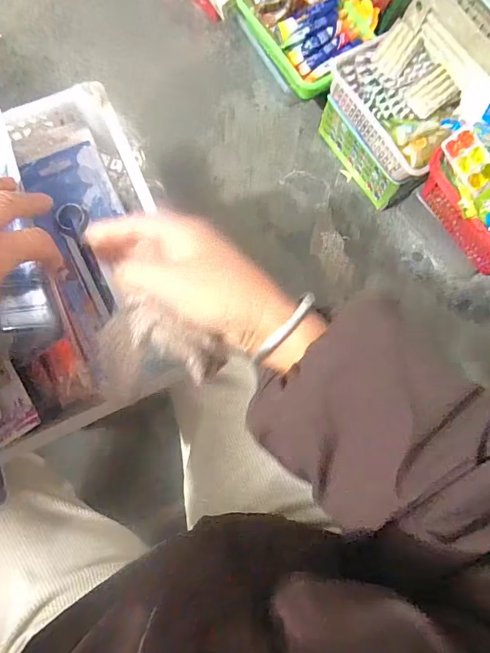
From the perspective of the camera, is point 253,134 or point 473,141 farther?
point 253,134

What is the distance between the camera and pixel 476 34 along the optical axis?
71.0 cm

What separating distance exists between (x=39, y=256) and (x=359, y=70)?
0.76 meters

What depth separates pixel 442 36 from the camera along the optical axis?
2.483ft

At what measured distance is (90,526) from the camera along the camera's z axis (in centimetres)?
47.3

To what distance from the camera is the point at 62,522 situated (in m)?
0.46

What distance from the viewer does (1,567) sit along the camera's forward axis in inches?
16.03

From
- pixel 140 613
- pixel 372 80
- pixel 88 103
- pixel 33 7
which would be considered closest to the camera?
pixel 140 613

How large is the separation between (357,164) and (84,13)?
0.72 metres

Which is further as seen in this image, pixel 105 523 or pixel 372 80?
pixel 372 80

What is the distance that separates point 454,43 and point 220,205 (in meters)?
0.53

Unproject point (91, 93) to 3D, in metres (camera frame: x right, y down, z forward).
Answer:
(-0.137, -0.208, 0.367)

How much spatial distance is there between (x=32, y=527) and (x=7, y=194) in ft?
1.17

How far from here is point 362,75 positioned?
30.71 inches

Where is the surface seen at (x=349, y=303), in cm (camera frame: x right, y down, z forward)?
(23.0, -5.1, 90.8)

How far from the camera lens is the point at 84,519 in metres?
0.47

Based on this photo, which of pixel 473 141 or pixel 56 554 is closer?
pixel 56 554

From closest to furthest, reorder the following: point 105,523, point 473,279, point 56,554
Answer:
1. point 56,554
2. point 105,523
3. point 473,279

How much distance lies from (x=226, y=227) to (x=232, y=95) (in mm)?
303

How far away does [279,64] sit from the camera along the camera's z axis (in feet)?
2.78

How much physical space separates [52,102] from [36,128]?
0.03 meters

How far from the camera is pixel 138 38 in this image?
94.8 cm

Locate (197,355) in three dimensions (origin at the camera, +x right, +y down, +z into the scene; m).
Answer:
(-0.031, 0.019, 0.265)
